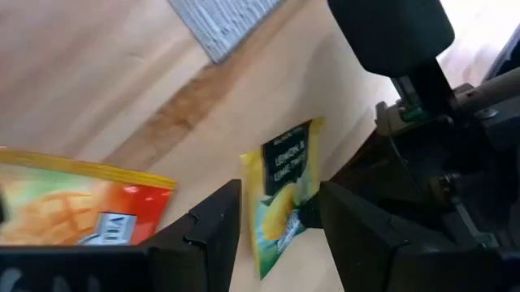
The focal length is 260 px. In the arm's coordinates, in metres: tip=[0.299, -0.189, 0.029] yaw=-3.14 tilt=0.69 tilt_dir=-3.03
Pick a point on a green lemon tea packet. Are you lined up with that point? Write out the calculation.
Green lemon tea packet: at (286, 188)
Where the gripper would land if lowered straight down: (258, 180)
Gap right in the picture ≈ 0.017 m
Gap up in the picture ≈ -0.009 m
Picture right, in the arm's axes = (cos(yaw), sin(yaw)) = (cos(-3.14), sin(-3.14)) = (-1.000, -0.002)
Picture up, in the arm's axes = (-sin(yaw), cos(yaw)) = (0.002, -1.000)
Move = gap right × picture right + gap up × picture up = 0.017 × (-1.000, -0.002) + (-0.009) × (0.002, -1.000) = (-0.017, 0.009) m
New position = tip + move = (0.299, -0.189) + (-0.017, 0.009) = (0.282, -0.180) m
Length of the move = √((-0.017)² + 0.009²) = 0.019 m
Lined up (within 0.02 m)? 0.019 < 0.02, so yes
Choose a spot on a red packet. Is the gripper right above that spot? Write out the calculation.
Red packet: at (73, 206)
Where the gripper would land if lowered straight down: (258, 180)
Gap right in the picture ≈ -0.071 m
Gap up in the picture ≈ 0.008 m (as if seen from straight overhead; perspective puts the point's pixel below the landing spot)
Picture right, in the arm's axes = (cos(yaw), sin(yaw)) = (cos(-3.14), sin(-3.14)) = (-1.000, -0.002)
Picture up, in the arm's axes = (-sin(yaw), cos(yaw)) = (0.002, -1.000)
Move = gap right × picture right + gap up × picture up = -0.071 × (-1.000, -0.002) + 0.008 × (0.002, -1.000) = (0.071, -0.008) m
New position = tip + move = (0.299, -0.189) + (0.071, -0.008) = (0.370, -0.197) m
Length of the move = √(0.071² + (-0.008)²) = 0.071 m
Lined up (within 0.02 m)? 0.071 ≥ 0.02, so no
